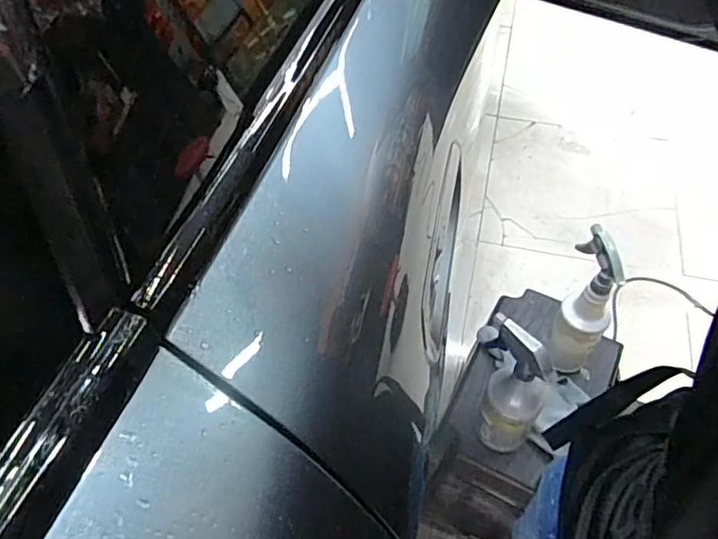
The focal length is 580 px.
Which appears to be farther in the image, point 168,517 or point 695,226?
point 695,226

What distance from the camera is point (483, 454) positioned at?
1.017 meters

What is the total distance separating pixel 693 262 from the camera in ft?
5.653

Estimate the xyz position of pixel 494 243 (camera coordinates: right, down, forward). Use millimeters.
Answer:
(427, -83, 1814)

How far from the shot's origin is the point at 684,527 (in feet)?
1.111

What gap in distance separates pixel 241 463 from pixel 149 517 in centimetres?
4.6

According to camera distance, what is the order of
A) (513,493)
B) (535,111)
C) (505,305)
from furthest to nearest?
(535,111)
(505,305)
(513,493)

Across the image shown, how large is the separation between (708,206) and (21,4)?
6.027 ft

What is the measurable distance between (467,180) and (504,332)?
124.3 cm

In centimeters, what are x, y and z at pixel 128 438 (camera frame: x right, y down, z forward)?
(-10.3, 7.6, 25.8)

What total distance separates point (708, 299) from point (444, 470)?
106.5cm

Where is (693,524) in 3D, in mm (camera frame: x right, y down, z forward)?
(194, 147, 334)

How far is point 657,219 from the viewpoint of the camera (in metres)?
1.881

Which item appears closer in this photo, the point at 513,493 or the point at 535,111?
the point at 513,493

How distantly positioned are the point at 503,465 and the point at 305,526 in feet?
2.611

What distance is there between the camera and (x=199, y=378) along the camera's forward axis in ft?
0.937

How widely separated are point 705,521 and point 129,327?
13.01 inches

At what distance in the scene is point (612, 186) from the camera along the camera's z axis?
201.4 cm

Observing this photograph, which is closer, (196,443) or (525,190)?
(196,443)

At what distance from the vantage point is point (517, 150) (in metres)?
2.113

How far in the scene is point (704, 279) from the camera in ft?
5.580

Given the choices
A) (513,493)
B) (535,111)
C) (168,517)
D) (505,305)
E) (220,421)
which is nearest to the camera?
(168,517)

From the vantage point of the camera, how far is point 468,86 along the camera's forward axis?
108.55 inches
